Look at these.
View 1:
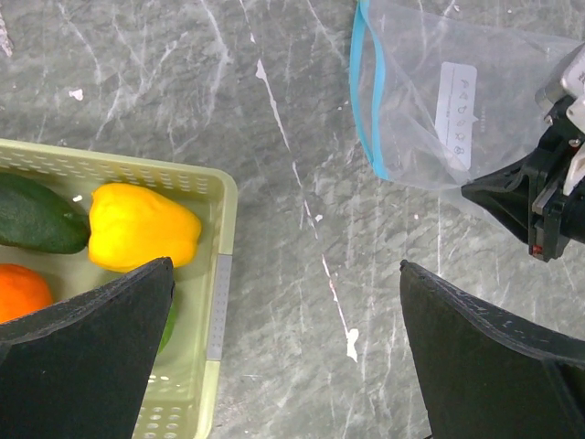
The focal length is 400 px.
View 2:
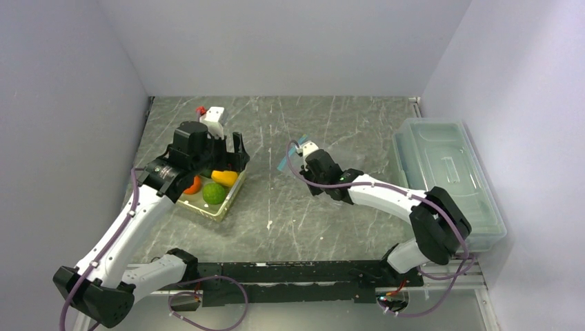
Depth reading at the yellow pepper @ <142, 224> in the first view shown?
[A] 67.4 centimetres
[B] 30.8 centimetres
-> [B]
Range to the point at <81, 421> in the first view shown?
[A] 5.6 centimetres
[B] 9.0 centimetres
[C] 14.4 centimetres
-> [B]
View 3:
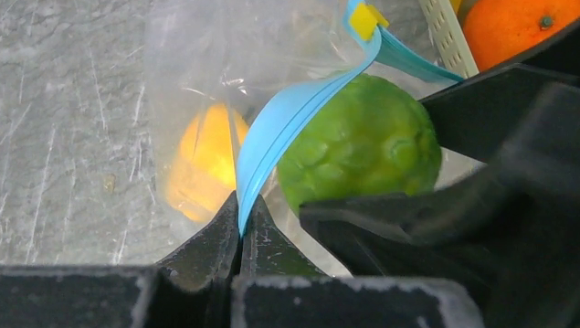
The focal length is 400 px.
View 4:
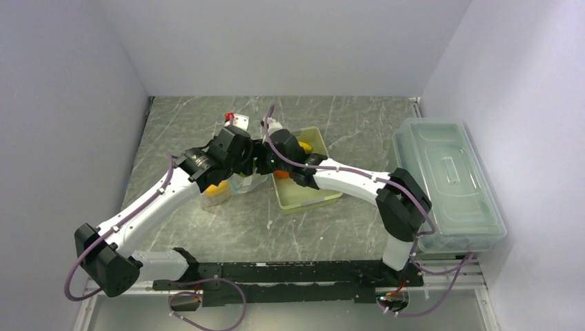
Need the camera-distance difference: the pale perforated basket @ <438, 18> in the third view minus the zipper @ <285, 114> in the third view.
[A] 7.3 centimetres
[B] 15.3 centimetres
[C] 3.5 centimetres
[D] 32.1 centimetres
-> [B]
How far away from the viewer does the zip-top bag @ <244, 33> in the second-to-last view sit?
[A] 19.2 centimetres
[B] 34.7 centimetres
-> [B]
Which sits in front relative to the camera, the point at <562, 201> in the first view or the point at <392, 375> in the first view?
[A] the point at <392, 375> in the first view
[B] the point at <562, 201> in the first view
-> [B]
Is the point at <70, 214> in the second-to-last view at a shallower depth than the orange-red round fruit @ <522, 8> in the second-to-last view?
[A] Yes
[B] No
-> [B]
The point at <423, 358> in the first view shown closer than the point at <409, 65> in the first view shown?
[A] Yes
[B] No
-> [A]
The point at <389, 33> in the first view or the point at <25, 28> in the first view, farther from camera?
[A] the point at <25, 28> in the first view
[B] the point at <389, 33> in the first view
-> [B]
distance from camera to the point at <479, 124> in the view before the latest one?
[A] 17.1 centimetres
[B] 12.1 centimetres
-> [A]
